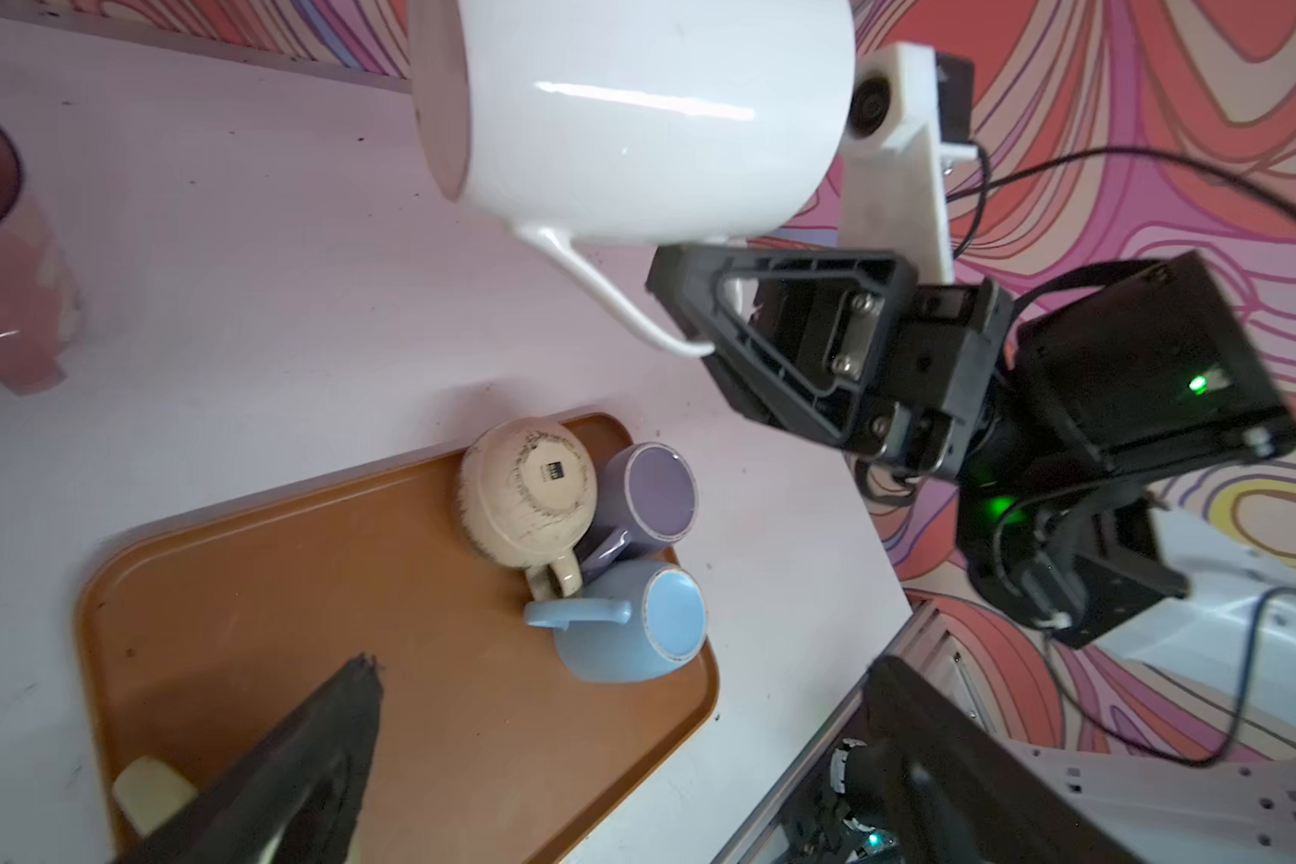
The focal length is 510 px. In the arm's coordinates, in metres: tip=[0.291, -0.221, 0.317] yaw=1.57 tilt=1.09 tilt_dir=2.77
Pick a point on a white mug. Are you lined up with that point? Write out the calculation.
White mug: at (636, 88)
Spot straight below the gripper: (339, 695)
Error right in the image ≈ -0.020 m (as if seen from straight overhead; perspective puts the point's pixel right of the landing spot)
Error up in the image ≈ 0.110 m
Image right, in the arm's axes = (cos(yaw), sin(yaw)) = (cos(1.57), sin(1.57)) = (0.001, 1.000)
Image up, in the arm's axes = (-sin(yaw), cos(yaw)) = (-1.000, 0.001)
Move = error right × image right + error up × image up = -0.020 × (0.001, 1.000) + 0.110 × (-1.000, 0.001) = (-0.110, -0.020) m
Goal = tip + move = (0.291, -0.221) + (-0.110, -0.020) = (0.181, -0.241) m
Length of the move = √((-0.110)² + (-0.020)²) = 0.112 m
Lined up (within 0.02 m)? 0.112 ≥ 0.02, so no
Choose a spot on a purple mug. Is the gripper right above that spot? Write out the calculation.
Purple mug: at (646, 481)
Spot straight below the gripper: (339, 695)
Error right in the image ≈ 0.168 m
Error up in the image ≈ 0.135 m
Image right, in the arm's axes = (cos(yaw), sin(yaw)) = (cos(1.57), sin(1.57)) = (0.001, 1.000)
Image up, in the arm's axes = (-sin(yaw), cos(yaw)) = (-1.000, 0.001)
Move = error right × image right + error up × image up = 0.168 × (0.001, 1.000) + 0.135 × (-1.000, 0.001) = (-0.135, 0.168) m
Goal = tip + move = (0.291, -0.221) + (-0.135, 0.168) = (0.156, -0.053) m
Length of the move = √((-0.135)² + 0.168²) = 0.216 m
Lined up (within 0.02 m)? 0.216 ≥ 0.02, so no
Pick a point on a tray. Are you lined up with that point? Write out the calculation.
Tray: at (219, 618)
Spot straight below the gripper: (339, 695)
Error right in the image ≈ -0.071 m
Error up in the image ≈ 0.036 m
Image right, in the arm's axes = (cos(yaw), sin(yaw)) = (cos(1.57), sin(1.57)) = (0.001, 1.000)
Image up, in the arm's axes = (-sin(yaw), cos(yaw)) = (-1.000, 0.001)
Move = error right × image right + error up × image up = -0.071 × (0.001, 1.000) + 0.036 × (-1.000, 0.001) = (-0.036, -0.071) m
Goal = tip + move = (0.291, -0.221) + (-0.036, -0.071) = (0.255, -0.292) m
Length of the move = √((-0.036)² + (-0.071)²) = 0.080 m
Lined up (within 0.02 m)? 0.080 ≥ 0.02, so no
